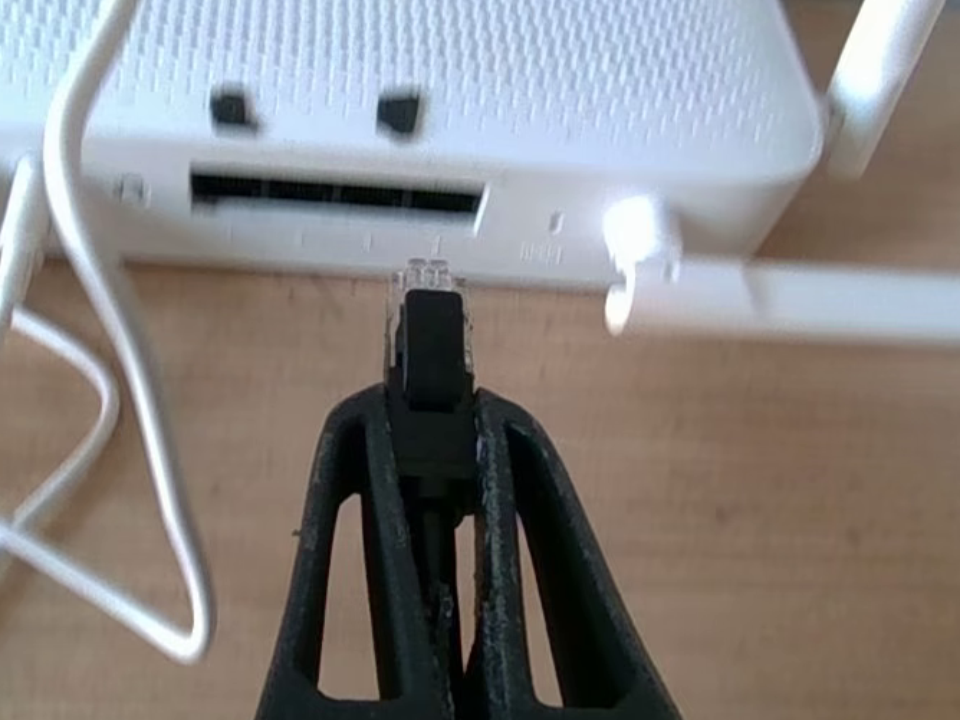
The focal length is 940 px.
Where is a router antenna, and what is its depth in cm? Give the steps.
Location: (894, 15)
Edge pixels: (853, 29), (917, 59)
Size in pixels = √((917 - 853)² + (59 - 29)²) = 71 px
True size ≈ 1.4 cm
Distance = focal length × true size / size in pixels = 940 × 1.4 / 71 = 18.5 cm
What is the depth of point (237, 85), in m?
0.169
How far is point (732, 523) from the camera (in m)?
0.175
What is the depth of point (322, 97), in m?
0.170
